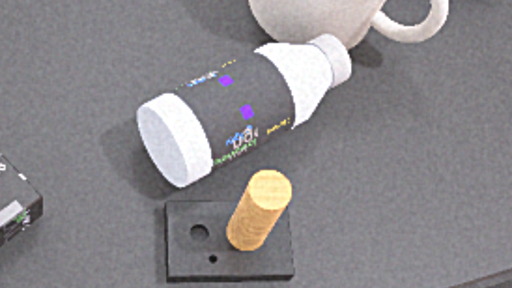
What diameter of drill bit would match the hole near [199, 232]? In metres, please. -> 0.010 m
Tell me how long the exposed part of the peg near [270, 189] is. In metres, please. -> 0.057 m
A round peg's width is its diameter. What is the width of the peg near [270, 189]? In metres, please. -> 0.021 m
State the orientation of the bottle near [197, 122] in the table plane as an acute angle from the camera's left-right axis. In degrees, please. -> 35 degrees
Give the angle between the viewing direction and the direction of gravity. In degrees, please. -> 30 degrees
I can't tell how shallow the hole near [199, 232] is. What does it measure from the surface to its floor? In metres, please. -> 0.005 m
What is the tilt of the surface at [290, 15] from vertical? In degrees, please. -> 0 degrees
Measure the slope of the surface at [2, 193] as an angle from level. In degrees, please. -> 0 degrees
